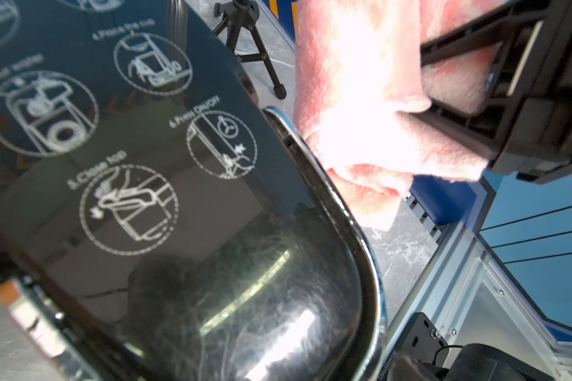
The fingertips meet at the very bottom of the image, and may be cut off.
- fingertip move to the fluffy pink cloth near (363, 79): right: 5.2 centimeters; up: 8.8 centimeters; forward: 9.4 centimeters
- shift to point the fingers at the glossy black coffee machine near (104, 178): left: 4.2 centimeters; up: 6.6 centimeters
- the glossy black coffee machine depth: 6.8 centimeters
